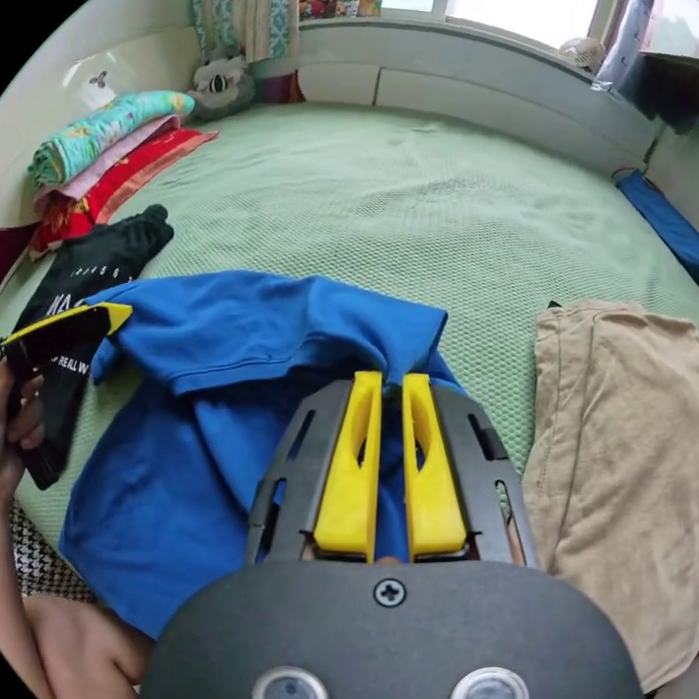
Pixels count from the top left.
**Between point column 635, row 285 and point column 576, row 225, what's closest to the camera?**
Point column 635, row 285 is nearer.

**Between point column 608, row 466 and point column 388, row 228, what's closest to the camera?**
Point column 608, row 466 is nearer.

**Between point column 339, row 233 and point column 495, row 402, what's closest to the camera?**
Point column 495, row 402 is nearer.

**If I'm looking through this camera, how far away is point column 470, row 357? Measure in centimeters.**
About 27.3 centimeters from the camera.

**So how far is point column 388, row 228 from point column 608, row 466? Measure in centimeters.**
They're about 40.8 centimeters apart.

